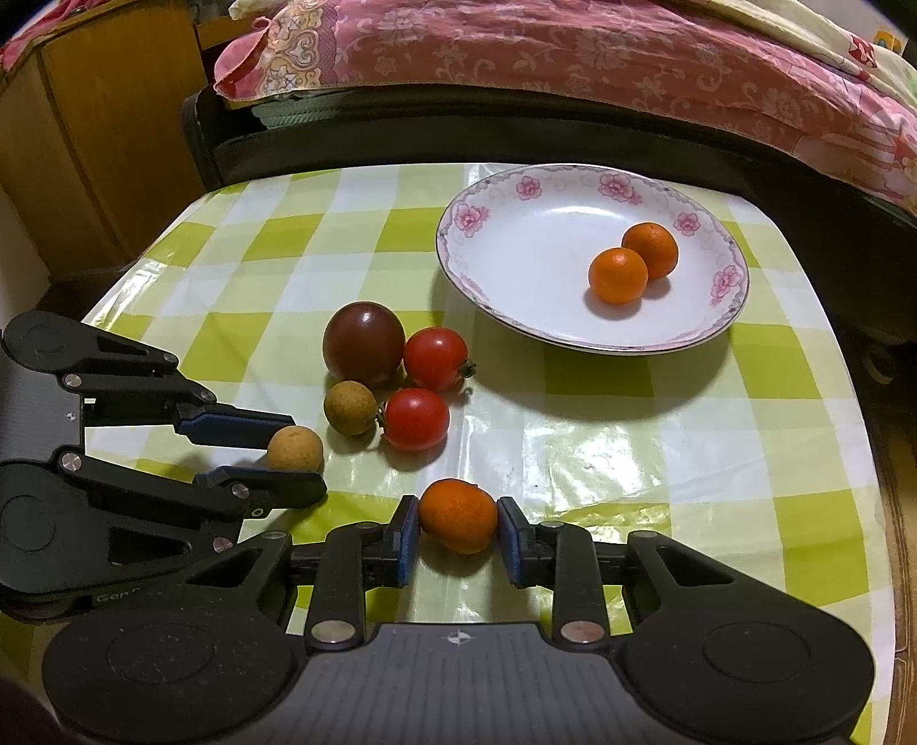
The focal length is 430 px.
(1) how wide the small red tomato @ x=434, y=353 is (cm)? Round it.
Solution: 3 cm
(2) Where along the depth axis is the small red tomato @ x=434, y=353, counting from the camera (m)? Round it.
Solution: 0.19 m
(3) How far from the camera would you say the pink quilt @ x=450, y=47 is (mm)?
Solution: 249 mm
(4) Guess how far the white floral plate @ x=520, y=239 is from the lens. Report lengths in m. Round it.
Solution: 0.26 m
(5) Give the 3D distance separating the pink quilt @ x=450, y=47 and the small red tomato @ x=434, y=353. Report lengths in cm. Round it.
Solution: 27 cm
